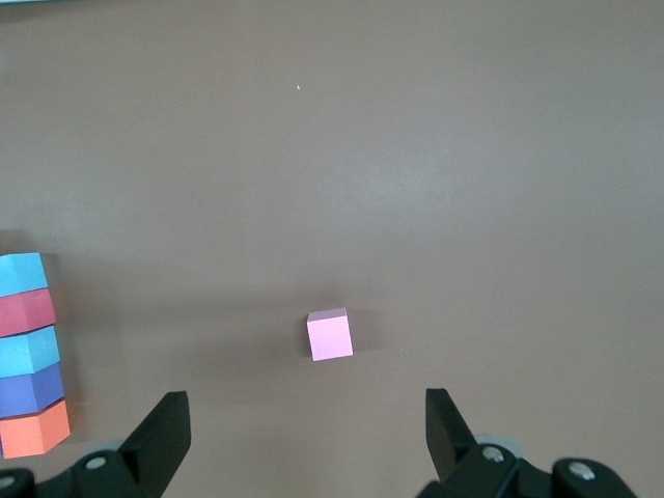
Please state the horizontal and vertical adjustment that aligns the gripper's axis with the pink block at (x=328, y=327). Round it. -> Right 0.01 m, down 0.10 m.
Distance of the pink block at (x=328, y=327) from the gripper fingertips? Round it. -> Around 0.43 m.
